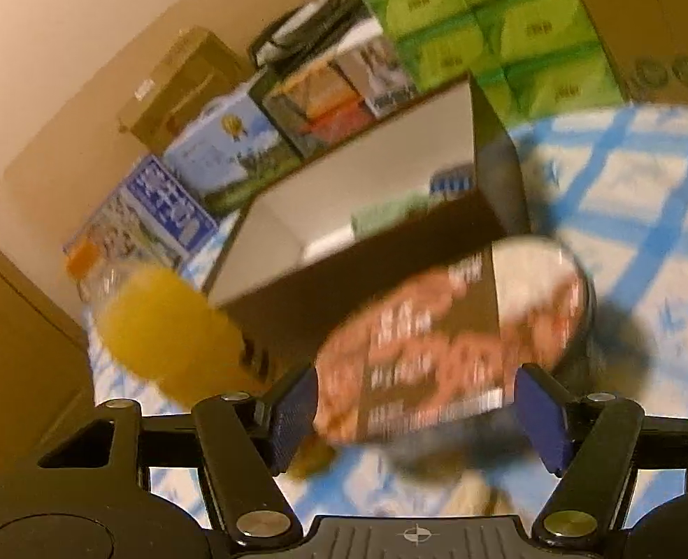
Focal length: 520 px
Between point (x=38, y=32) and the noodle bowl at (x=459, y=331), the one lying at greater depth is point (x=38, y=32).
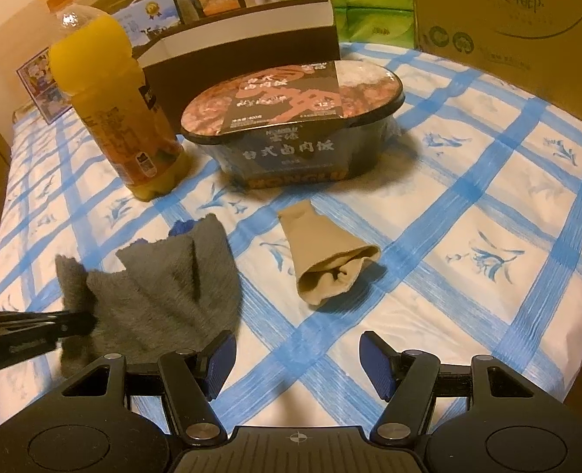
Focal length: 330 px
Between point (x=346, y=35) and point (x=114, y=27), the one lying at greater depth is point (x=346, y=35).
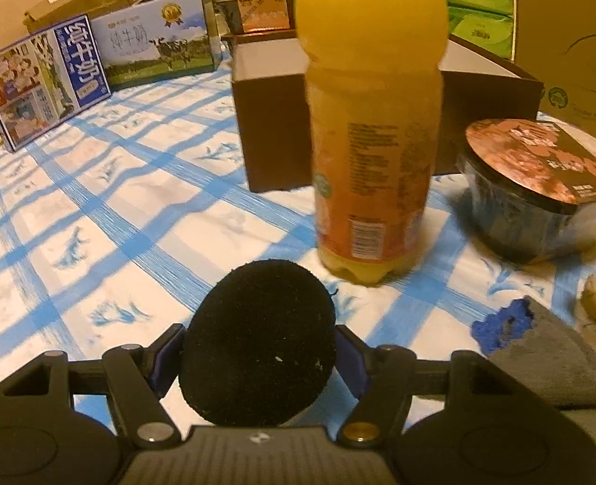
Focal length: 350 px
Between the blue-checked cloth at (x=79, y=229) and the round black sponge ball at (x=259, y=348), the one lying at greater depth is the blue-checked cloth.
